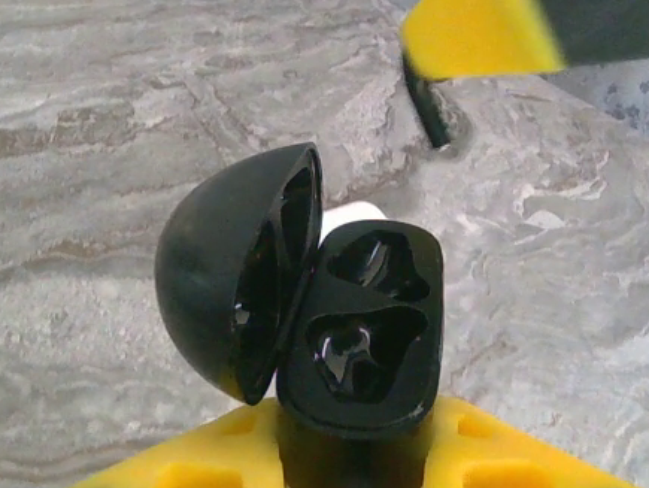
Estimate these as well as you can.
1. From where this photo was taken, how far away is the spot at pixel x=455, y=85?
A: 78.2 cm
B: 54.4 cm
B
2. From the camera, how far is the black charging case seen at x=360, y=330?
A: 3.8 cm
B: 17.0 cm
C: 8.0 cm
C
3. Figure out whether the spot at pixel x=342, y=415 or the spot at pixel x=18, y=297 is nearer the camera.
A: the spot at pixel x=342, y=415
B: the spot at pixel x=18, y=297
A
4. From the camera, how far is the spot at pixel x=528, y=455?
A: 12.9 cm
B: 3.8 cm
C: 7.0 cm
C
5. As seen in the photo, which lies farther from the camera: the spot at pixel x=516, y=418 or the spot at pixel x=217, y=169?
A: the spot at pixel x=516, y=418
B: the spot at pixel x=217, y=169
B
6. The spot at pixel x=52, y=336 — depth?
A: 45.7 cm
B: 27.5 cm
B
